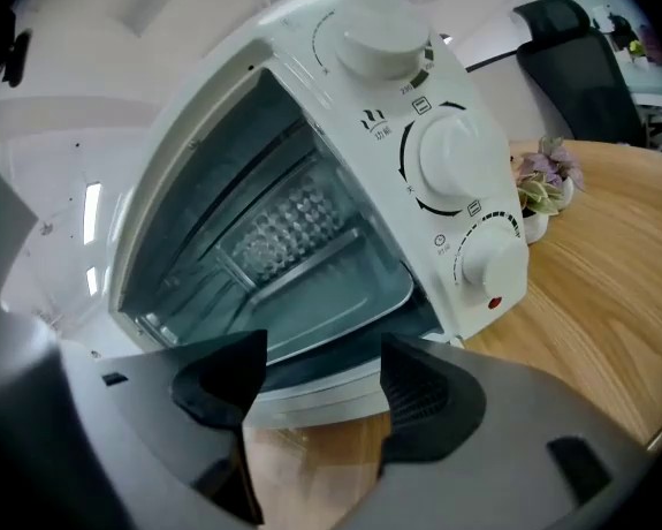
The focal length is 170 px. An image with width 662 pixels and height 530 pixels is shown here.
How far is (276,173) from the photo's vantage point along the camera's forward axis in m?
0.227

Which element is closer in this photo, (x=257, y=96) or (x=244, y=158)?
(x=257, y=96)

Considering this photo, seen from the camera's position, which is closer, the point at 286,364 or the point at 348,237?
the point at 286,364

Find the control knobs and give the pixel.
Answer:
(487, 263)

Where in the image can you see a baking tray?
[326, 302]

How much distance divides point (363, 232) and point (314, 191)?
0.389 ft

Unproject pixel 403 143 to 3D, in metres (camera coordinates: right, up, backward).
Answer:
(0.031, 0.050, -0.059)

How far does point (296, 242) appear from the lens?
34.8cm

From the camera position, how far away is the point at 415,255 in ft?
0.292

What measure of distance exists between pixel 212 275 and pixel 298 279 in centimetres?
18.6

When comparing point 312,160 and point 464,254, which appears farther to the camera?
point 312,160

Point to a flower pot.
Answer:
[546, 186]

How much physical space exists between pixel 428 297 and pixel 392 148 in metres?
0.092

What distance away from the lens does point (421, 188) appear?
0.067 metres

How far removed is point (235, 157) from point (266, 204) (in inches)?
8.65

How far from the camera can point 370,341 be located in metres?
0.150

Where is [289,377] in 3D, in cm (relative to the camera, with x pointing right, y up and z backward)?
(-4.8, -13.6, -18.8)

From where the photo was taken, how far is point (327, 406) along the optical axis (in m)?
0.143

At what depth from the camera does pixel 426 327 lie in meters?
0.132

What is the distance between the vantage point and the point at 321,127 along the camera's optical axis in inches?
2.51
